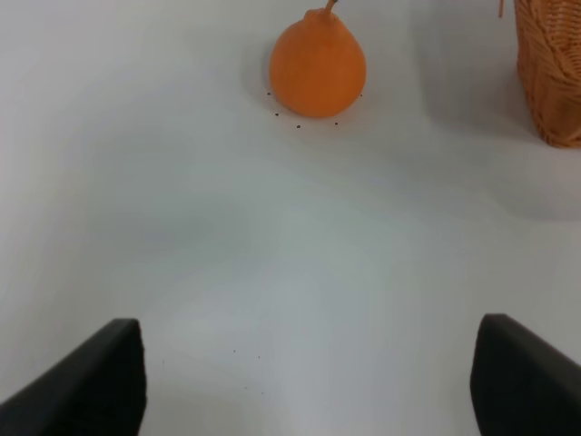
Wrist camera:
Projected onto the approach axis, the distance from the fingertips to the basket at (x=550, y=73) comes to 331 millimeters.
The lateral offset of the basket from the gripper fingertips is 193 millimeters to the right.
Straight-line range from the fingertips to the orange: 360 millimeters.
